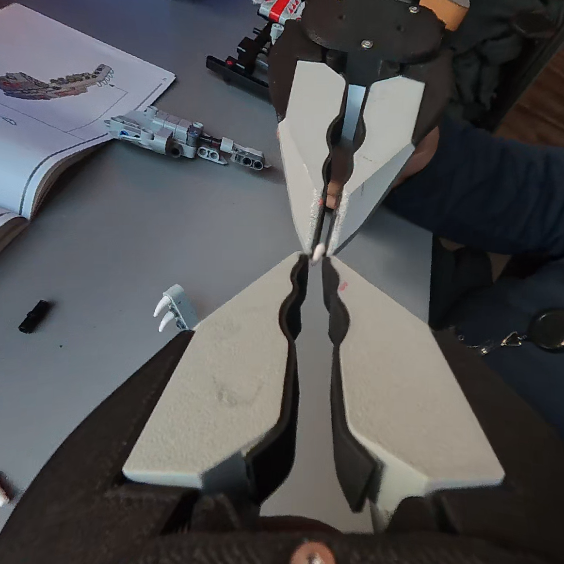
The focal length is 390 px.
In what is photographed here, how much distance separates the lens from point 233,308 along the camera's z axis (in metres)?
0.105

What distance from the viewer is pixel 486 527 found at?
0.054 m

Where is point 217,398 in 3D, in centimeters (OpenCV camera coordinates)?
(-1.2, 2.3, 7.9)

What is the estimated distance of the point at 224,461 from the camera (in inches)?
2.61

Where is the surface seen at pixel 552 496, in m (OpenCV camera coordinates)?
(0.043, 0.034, 0.057)

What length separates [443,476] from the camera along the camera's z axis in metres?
0.061

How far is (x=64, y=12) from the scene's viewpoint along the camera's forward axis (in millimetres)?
348

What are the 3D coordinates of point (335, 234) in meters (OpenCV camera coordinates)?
(0.022, -0.018, 0.154)

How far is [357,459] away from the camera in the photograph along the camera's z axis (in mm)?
68

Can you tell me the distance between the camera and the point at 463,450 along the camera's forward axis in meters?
0.065

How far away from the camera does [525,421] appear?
69mm

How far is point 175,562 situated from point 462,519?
0.135 ft

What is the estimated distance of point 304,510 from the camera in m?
0.174
